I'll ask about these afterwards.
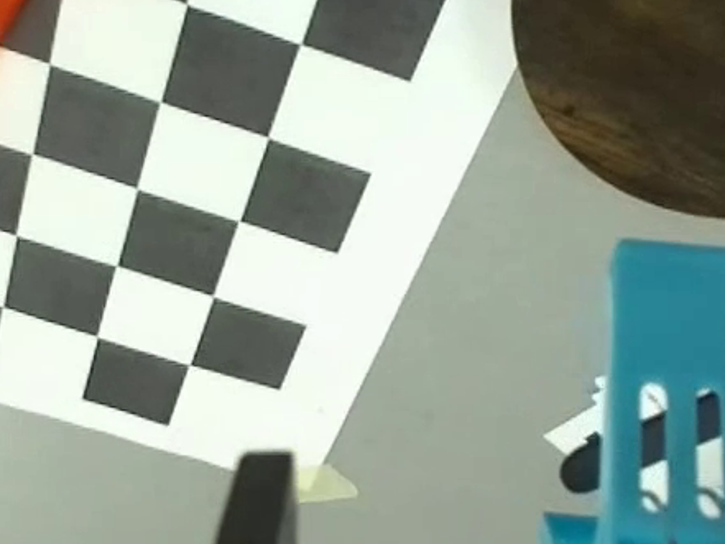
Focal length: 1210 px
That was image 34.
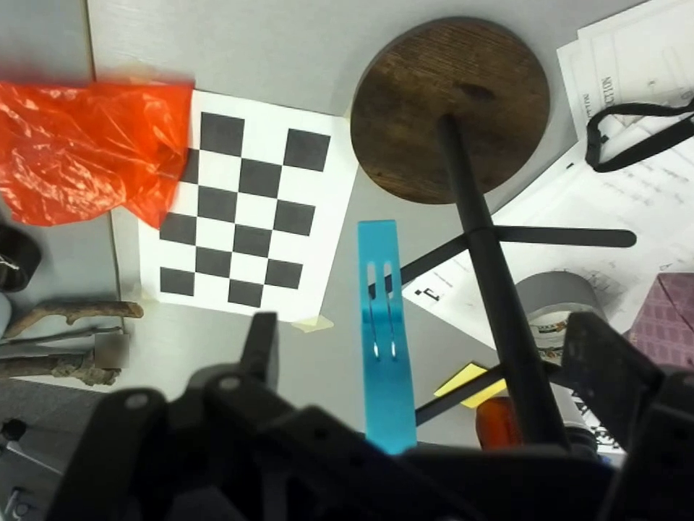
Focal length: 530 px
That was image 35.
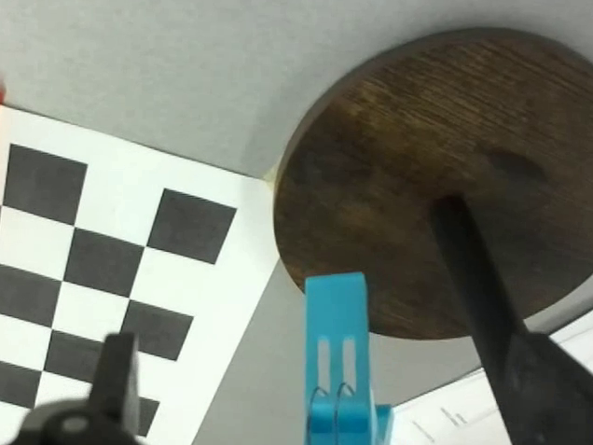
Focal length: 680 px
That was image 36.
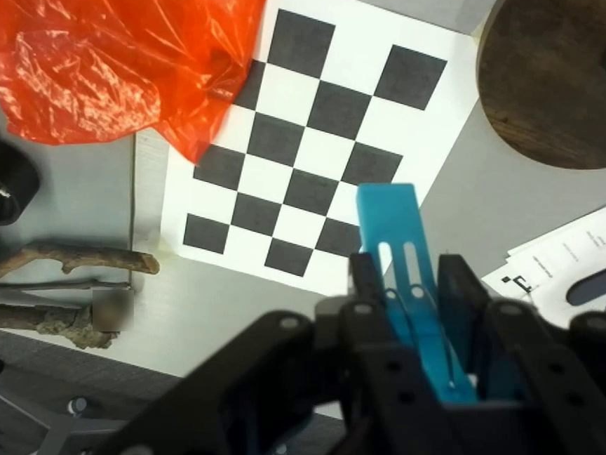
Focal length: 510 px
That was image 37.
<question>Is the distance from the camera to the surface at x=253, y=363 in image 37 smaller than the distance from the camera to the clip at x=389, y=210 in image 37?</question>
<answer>Yes.</answer>
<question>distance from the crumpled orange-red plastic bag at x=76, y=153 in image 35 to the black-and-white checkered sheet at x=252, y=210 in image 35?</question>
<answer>0.173 meters.</answer>
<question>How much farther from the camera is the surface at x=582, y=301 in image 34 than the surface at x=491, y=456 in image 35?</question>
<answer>0.379 meters.</answer>
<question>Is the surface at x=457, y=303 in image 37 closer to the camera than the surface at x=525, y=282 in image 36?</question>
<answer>Yes.</answer>
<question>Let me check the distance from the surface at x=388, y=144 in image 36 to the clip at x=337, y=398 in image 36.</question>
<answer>0.136 meters.</answer>
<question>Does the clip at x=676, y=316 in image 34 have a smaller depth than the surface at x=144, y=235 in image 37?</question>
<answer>Yes.</answer>
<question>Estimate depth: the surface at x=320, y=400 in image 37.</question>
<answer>0.125 meters.</answer>
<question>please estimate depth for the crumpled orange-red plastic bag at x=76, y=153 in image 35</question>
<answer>0.479 meters.</answer>
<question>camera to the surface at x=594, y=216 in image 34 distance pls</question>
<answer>0.451 meters.</answer>
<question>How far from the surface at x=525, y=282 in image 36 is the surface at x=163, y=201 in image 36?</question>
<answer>0.191 meters.</answer>
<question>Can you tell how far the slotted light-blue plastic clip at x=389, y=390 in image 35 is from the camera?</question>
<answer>0.246 meters.</answer>
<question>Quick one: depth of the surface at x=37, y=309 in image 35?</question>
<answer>0.622 meters.</answer>
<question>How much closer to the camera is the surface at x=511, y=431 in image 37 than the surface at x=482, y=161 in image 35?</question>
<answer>0.400 meters.</answer>
